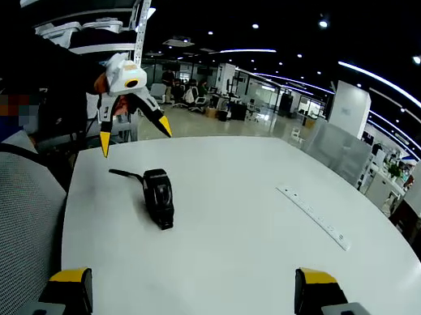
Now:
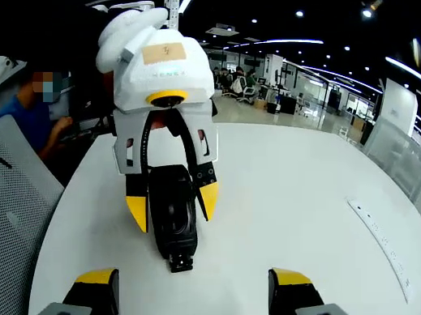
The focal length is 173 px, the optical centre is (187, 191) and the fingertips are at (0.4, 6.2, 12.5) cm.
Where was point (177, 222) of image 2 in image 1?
[164, 196]
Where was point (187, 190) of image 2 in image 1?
[167, 180]
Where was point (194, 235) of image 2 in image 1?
[172, 206]
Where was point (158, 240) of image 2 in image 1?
[151, 211]
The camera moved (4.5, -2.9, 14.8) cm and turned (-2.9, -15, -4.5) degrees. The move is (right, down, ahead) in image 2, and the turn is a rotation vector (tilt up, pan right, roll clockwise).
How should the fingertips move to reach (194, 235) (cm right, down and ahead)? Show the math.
Same point in image 1: (172, 206)
Lens distortion: small
Corrected for the turn = (172, 206) rotated by (2.9, 15, 4.5) degrees = (217, 198)
Parallax in y = 198 - 235 = -37 px
Pixels from centre = 198 - 191 = 7 px
Depth = (focal length × move down - pixels from centre × move ahead) / parallax = (173 × (-2.9) - 7 × 14.8) / (-37) = (-501.7 - 103.6) / (-37) = -605.3 / (-37) = 16.4 cm
Right of the camera = (x - centre x) × depth / focal length = (194 - 187) × 16.4 / 173 = 0.7 cm
Down from the camera = (y - centre y) × depth / focal length = (235 - 191) × 16.4 / 173 = 4.2 cm
From the fingertips = (right, down, depth) - fingertips = (0.7, 4.2, 16.4) - (0.4, 6.2, 12.5) = (0.3, -2.0, 3.9) cm
Is that point where the fingertips would close? no
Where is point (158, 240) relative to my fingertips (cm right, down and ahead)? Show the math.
Same point in image 1: (151, 211)
Lens distortion: small
Corrected for the turn = (151, 211) rotated by (2.9, 15, 4.5) degrees = (196, 201)
Parallax in y = 201 - 240 = -39 px
Pixels from centre = 201 - 191 = 10 px
Depth = (focal length × move down - pixels from centre × move ahead) / parallax = (173 × (-2.9) - 10 × 14.8) / (-39) = (-501.7 - 148) / (-39) = -649.7 / (-39) = 16.7 cm
Right of the camera ≈ -2.9 cm
Down from the camera ≈ 4.9 cm
From the fingertips = (right, down, depth) - fingertips = (-2.9, 4.9, 16.7) - (0.4, 6.2, 12.5) = (-3.3, -1.3, 4.2) cm
Is that point where the fingertips would close? no
